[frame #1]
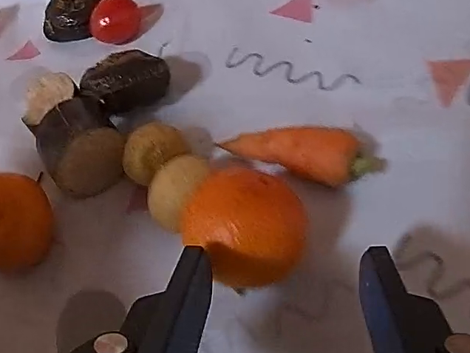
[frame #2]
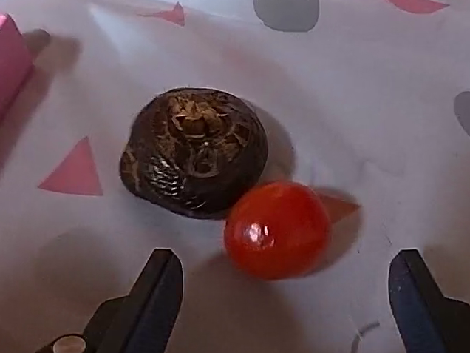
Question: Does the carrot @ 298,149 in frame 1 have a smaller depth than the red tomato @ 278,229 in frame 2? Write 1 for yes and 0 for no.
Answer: 0

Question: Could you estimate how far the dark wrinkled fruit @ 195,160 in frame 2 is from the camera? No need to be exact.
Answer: 5 inches.

